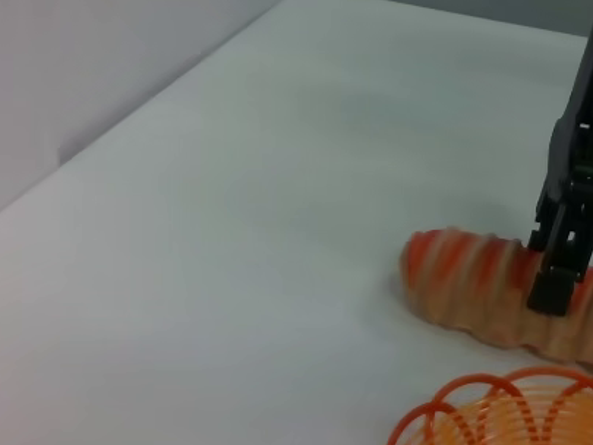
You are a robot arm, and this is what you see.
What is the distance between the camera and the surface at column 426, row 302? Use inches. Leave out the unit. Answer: 17.7
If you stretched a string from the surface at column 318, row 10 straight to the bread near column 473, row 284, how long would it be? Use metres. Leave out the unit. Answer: 0.445
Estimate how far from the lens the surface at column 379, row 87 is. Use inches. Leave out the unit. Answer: 27.0
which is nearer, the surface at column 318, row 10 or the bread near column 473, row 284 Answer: bread near column 473, row 284
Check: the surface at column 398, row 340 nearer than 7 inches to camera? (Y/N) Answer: N
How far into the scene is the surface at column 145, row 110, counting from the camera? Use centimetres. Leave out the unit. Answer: 63.8
